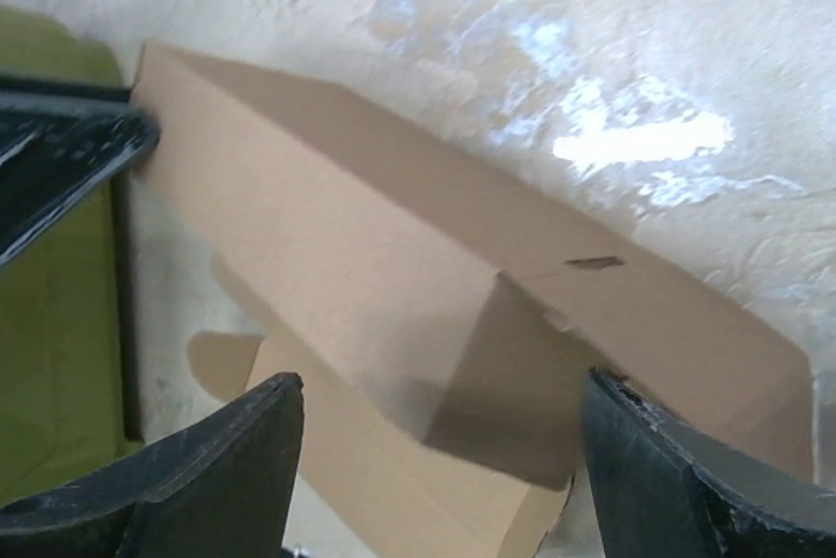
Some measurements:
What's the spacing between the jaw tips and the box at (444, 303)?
2.0 centimetres.
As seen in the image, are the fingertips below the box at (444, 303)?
Yes.
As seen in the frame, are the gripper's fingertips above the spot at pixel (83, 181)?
No.
